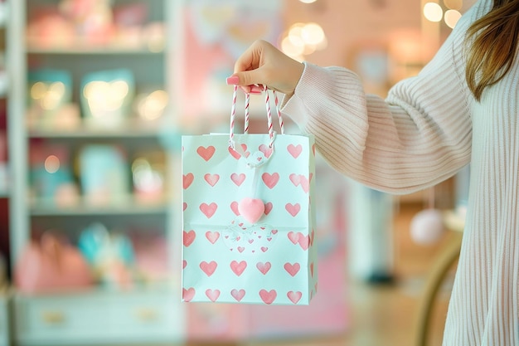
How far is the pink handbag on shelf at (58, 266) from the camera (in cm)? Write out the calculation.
Edges: (14, 273), (91, 273)
True span: about 35.3 cm
Span in the image = 91 - 14 = 77 px
Focal length: about 710 px
Distance from the camera = focal length * true span / span in the image = 710 * 35.3 / 77 = 325.5 cm
